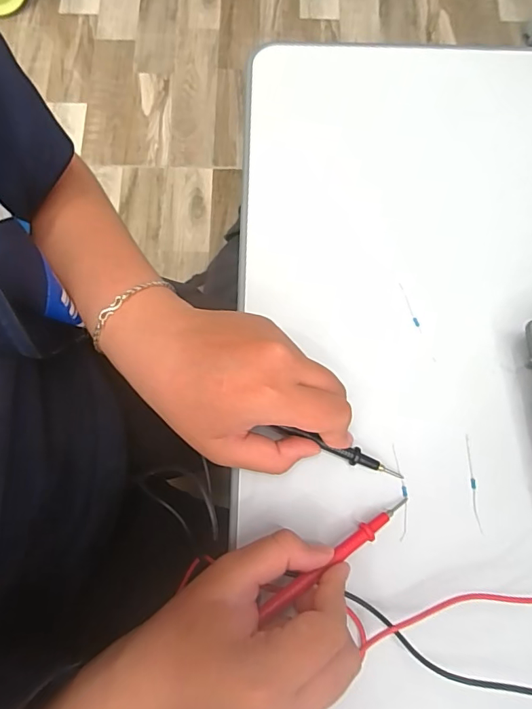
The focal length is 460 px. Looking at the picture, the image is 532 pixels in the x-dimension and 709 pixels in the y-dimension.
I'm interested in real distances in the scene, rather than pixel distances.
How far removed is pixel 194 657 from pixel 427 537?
147mm

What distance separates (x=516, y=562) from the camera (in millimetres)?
268

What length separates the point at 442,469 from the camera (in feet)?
0.92

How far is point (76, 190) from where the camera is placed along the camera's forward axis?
0.31m

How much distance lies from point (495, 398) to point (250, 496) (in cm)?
16.7

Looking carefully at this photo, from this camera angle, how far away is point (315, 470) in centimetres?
28.5

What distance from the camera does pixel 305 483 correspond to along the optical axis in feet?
0.93

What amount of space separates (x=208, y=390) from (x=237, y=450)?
4.3 cm

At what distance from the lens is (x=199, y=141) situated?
3.418 feet

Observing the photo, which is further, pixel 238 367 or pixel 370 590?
pixel 370 590

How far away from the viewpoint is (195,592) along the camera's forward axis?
22.9 cm

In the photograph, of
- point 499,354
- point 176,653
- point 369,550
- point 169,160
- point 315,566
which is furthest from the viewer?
point 169,160

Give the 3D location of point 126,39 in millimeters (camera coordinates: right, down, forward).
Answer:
(-338, -764, 1114)

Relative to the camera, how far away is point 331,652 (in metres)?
0.21

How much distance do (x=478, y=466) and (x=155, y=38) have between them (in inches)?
48.53

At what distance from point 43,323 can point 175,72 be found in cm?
104.3

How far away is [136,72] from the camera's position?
3.548ft

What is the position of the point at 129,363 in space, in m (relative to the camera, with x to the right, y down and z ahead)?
(-0.073, 0.005, 0.248)

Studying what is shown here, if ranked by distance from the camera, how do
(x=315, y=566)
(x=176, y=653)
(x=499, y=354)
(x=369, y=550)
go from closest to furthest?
(x=176, y=653) < (x=315, y=566) < (x=369, y=550) < (x=499, y=354)

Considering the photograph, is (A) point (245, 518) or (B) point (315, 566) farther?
(A) point (245, 518)

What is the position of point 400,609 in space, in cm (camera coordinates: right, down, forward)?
(7.6, 14.5, 26.1)

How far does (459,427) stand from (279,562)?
13.9 centimetres
